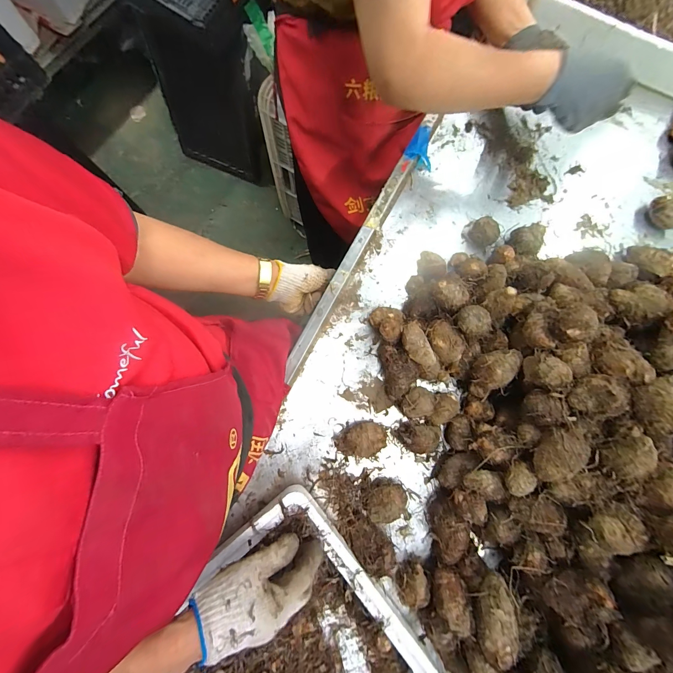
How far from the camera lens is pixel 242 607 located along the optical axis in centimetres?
29.9

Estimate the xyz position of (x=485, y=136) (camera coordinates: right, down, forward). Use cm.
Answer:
(26.8, -35.9, 55.5)

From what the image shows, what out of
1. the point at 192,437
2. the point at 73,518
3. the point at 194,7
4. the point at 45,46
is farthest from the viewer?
the point at 45,46

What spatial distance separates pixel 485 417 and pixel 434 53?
0.485 metres

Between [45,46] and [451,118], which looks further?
[45,46]

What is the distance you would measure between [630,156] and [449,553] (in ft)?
2.369

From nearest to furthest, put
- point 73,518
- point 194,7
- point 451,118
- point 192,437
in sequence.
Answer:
point 73,518
point 192,437
point 451,118
point 194,7

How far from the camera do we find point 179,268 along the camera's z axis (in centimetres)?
37.0

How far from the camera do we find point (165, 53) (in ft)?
3.482

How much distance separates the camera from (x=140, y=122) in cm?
149.0

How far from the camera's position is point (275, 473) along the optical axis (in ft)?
1.495

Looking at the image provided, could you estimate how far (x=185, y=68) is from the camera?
1096mm

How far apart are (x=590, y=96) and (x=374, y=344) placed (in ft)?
1.475

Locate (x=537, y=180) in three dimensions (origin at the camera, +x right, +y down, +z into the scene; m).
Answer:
(0.351, -0.274, 0.541)

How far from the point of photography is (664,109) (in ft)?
1.817

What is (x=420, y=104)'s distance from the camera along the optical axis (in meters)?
0.430

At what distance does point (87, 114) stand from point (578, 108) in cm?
206.7

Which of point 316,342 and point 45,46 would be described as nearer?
point 316,342

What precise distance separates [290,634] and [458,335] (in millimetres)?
433

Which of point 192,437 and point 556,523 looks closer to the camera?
point 192,437

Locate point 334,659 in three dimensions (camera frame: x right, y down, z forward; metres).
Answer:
(-0.002, 0.400, 0.383)

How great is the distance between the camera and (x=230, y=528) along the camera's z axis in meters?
0.435

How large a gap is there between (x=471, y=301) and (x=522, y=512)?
0.270 metres
